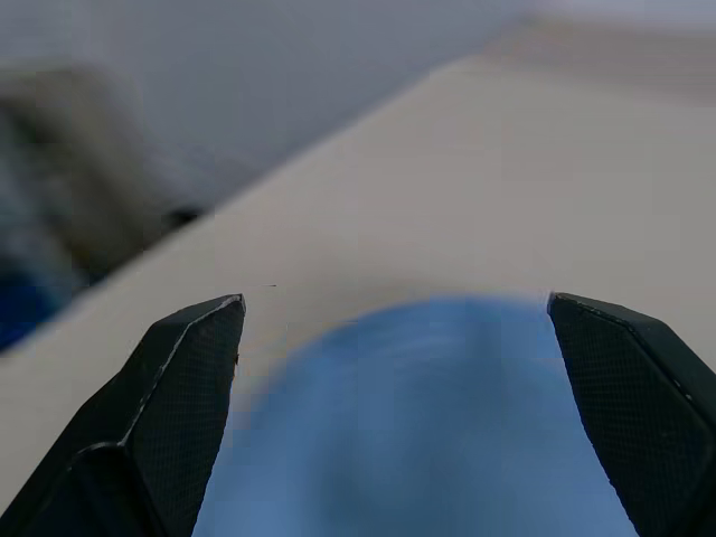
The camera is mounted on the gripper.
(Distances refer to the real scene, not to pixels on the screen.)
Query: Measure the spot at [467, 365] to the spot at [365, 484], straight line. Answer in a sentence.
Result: The distance separating the spot at [467, 365] and the spot at [365, 484] is roughly 5.9 centimeters.
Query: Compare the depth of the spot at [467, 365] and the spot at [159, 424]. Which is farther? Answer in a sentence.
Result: Between the spot at [467, 365] and the spot at [159, 424], the object deeper in the scene is the spot at [467, 365].
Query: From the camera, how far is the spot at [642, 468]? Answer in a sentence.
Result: The distance from the camera to the spot at [642, 468] is 6.9 centimeters.
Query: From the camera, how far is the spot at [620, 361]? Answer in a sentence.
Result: The spot at [620, 361] is at a depth of 7.5 centimeters.
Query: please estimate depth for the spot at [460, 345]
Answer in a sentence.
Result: The distance from the camera to the spot at [460, 345] is 17.7 centimeters.
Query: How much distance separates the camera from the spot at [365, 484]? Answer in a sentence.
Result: The spot at [365, 484] is at a depth of 14.5 centimeters.
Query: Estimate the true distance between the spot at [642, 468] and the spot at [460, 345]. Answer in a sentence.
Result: From the spot at [642, 468] to the spot at [460, 345] it is 10.8 centimeters.
